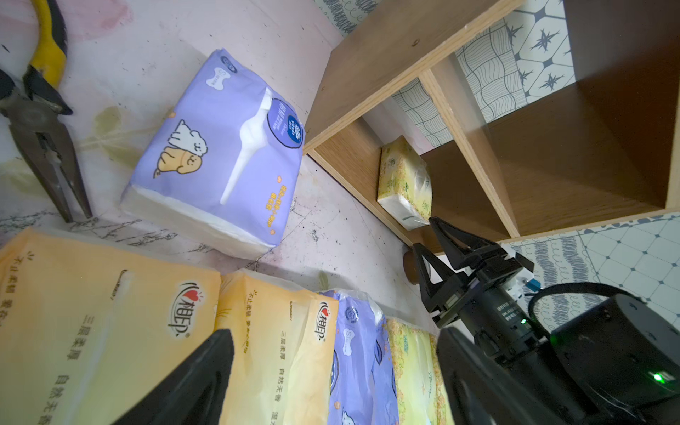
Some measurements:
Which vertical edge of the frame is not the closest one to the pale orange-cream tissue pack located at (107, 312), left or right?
Right
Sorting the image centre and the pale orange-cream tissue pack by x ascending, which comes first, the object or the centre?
The object
